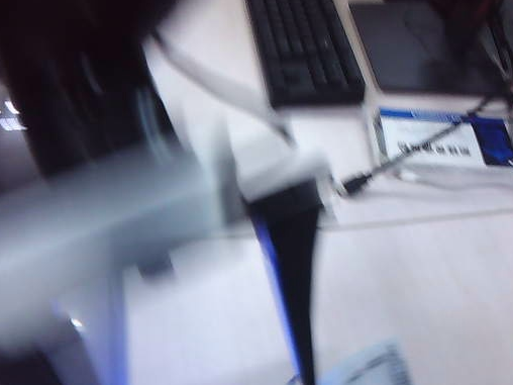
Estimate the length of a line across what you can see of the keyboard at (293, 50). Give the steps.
True size: about 13.6 cm
Opposite edges: (260, 58), (346, 38)
Size in pixels = sqrt((346 - 260)^2 + (58 - 38)^2) = 88 px
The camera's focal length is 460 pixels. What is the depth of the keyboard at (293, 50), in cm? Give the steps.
Depth = focal length * true size / size in pixels = 460 * 13.6 / 88 = 71.1 cm
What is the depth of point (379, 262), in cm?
52.4
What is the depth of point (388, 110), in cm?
63.2
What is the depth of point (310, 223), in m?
0.182
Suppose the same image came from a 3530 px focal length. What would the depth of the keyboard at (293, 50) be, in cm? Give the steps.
Depth = focal length * true size / size in pixels = 3530 * 13.6 / 88 = 545.5 cm
